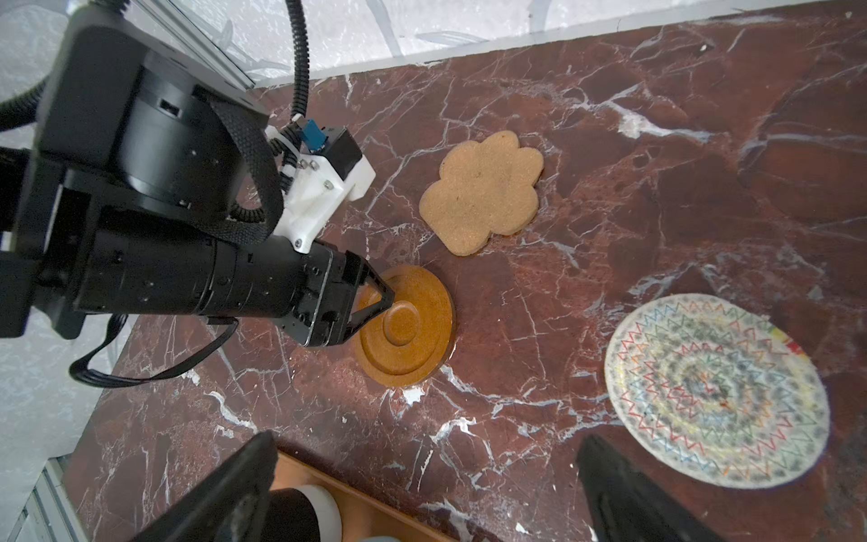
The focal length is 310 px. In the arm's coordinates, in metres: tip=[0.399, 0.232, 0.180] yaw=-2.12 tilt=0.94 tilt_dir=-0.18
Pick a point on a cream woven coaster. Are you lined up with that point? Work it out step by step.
Cream woven coaster: pixel (713, 390)
Where the gripper would land if it went straight down: (515, 422)
Error right in the image ≈ 0.123 m
Error up in the image ≈ 0.019 m
Image right, in the arm's axes = (cos(yaw), sin(yaw)) = (cos(-2.12), sin(-2.12)) = (-0.522, -0.853)
Image up, in the arm's axes = (-sin(yaw), cos(yaw)) = (0.853, -0.522)
Move = error right × image right + error up × image up = 0.123 × (-0.522, -0.853) + 0.019 × (0.853, -0.522) = (-0.048, -0.115) m
Goal = tip + move = (0.399, 0.232) + (-0.048, -0.115) = (0.351, 0.117) m
Length of the move = √((-0.048)² + (-0.115)²) = 0.125 m
Lined up (within 0.02 m)? 0.125 ≥ 0.02, so no
